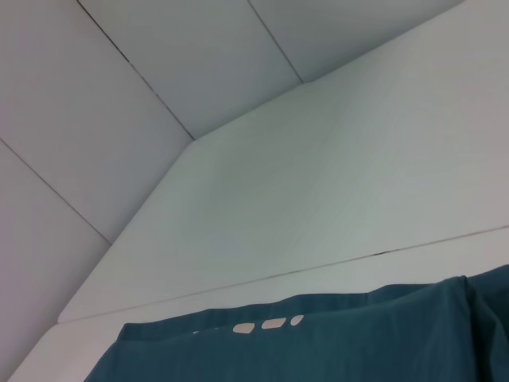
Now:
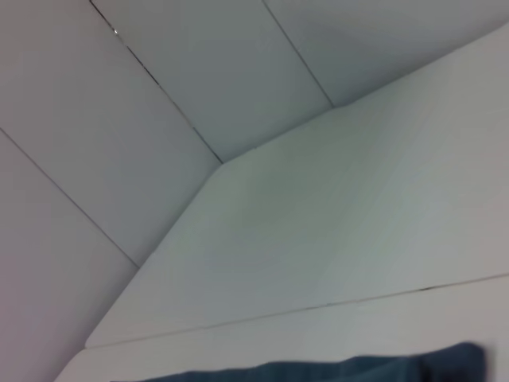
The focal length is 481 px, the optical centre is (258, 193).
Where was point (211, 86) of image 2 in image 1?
[180, 62]
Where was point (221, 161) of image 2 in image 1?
[193, 138]
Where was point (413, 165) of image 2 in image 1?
[373, 138]
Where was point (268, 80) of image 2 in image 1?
[237, 56]
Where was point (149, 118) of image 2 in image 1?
[118, 95]
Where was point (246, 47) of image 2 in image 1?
[214, 22]
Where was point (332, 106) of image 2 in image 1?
[300, 81]
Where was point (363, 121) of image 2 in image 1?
[329, 96]
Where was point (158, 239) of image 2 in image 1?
[130, 215]
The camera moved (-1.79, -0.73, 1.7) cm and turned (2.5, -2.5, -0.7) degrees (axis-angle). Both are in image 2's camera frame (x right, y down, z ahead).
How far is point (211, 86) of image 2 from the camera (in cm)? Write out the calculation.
Match in image 1: (180, 62)
Lens distortion: small
With the camera's turn undone = (180, 62) rotated by (-2.5, 2.5, 0.7) degrees = (204, 84)
Parallax in x = 204 − 211 = -7 px, too small to triangulate
Depth ≈ 116.3 cm
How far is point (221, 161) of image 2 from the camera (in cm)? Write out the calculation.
Match in image 1: (193, 138)
Lens distortion: small
With the camera's turn undone = (193, 138) rotated by (-2.5, 2.5, 0.7) degrees = (215, 159)
Parallax in x = 215 − 221 = -6 px, too small to triangulate
Depth ≈ 131.4 cm
